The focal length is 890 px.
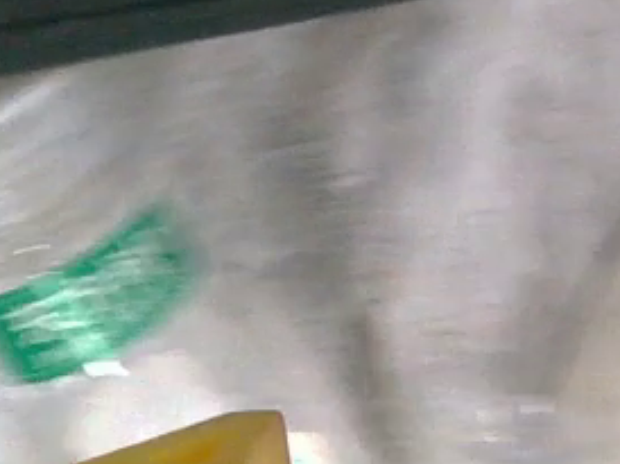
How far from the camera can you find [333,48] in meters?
0.235

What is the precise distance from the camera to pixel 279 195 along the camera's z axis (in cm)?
23.3

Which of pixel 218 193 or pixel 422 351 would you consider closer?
pixel 218 193

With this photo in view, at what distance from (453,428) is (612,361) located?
56 millimetres

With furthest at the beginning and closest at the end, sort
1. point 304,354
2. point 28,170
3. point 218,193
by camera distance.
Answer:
point 304,354
point 218,193
point 28,170

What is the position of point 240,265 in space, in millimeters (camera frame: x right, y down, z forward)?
(-17, 8, 231)

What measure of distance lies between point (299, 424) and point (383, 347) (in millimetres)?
32

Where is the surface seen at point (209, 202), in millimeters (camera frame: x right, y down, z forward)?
(-24, -8, 224)

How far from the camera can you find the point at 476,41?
260mm

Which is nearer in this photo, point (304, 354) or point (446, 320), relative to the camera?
point (304, 354)

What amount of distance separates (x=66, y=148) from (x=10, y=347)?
0.055 meters

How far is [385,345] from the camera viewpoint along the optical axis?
0.853 feet

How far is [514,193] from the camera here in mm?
279

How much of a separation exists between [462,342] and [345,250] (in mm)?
56

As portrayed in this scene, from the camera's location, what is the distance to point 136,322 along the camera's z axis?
167mm

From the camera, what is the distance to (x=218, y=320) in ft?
0.756

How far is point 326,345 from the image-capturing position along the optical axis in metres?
0.249

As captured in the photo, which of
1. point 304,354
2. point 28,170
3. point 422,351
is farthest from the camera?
point 422,351

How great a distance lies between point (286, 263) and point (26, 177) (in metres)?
0.069

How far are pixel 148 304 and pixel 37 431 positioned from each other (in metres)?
0.062

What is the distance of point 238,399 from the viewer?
0.780 feet

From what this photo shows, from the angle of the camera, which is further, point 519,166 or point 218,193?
point 519,166

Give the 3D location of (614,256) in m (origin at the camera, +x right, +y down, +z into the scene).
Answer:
(0.109, 0.010, 0.310)
